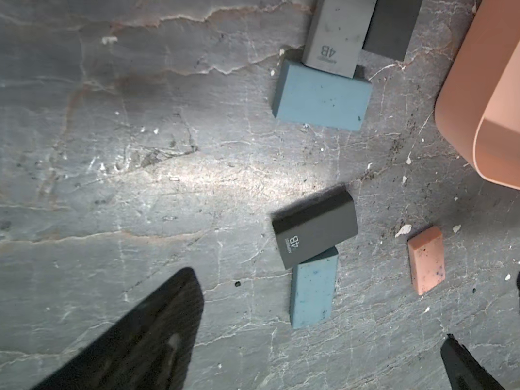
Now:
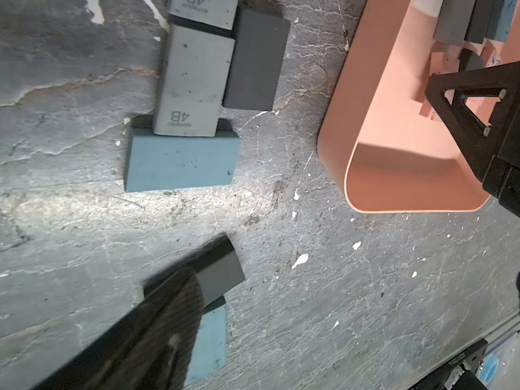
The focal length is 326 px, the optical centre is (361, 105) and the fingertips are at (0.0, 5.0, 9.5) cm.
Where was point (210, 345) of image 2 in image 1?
[320, 294]
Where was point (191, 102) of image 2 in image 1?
[339, 39]
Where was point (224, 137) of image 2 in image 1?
[360, 81]
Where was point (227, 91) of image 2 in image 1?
[369, 34]
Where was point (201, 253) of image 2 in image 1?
[321, 199]
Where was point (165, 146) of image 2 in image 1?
[312, 79]
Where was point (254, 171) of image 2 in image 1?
[376, 125]
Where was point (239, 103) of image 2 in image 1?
[377, 48]
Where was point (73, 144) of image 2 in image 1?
[239, 67]
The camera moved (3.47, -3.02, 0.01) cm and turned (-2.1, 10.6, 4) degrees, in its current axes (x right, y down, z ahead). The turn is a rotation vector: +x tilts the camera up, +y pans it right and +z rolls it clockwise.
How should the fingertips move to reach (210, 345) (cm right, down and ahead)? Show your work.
Same point in image 1: (320, 294)
Lens distortion: small
With the camera's turn undone = (320, 294) rotated by (2.1, -10.6, -4) degrees = (272, 290)
Shift in x = 272 - 210 = 62 px
Pixels from centre = 272 - 361 = -89 px
Depth = (focal length · move right - pixels from centre · move ahead) / shift = (326 · 3.47 - (-89) · 0.01) / 62 = (1131.22 - (-0.89)) / 62 = 1132.11 / 62 = 18.3 cm
Right of the camera ≈ -8.4 cm
Down from the camera ≈ 12.7 cm
Offset = (right, down, depth) - fingertips = (-8.4, 12.7, 18.3) - (0.0, 5.0, 9.5) = (-8.4, 7.7, 8.8) cm
Would closing now pinch that exact spot? no
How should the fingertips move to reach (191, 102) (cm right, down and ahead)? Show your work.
Same point in image 1: (339, 39)
Lens distortion: small
With the camera's turn undone = (339, 39) rotated by (2.1, -10.6, -4) degrees = (271, 28)
Shift in x = 271 - 191 = 80 px
Pixels from centre = 271 - 361 = -90 px
Depth = (focal length · move right - pixels from centre · move ahead) / shift = (326 · 3.47 - (-90) · 0.01) / 80 = (1131.22 - (-0.9)) / 80 = 1132.12 / 80 = 14.2 cm
Right of the camera = (x - centre x) · depth / focal length = (191 - 361) · 14.2 / 326 = -7.4 cm
Down from the camera = (y - centre y) · depth / focal length = (102 - 105) · 14.2 / 326 = -0.1 cm
Offset = (right, down, depth) - fingertips = (-7.4, -0.1, 14.2) - (0.0, 5.0, 9.5) = (-7.4, -5.1, 4.7) cm
Would closing now pinch that exact spot? no
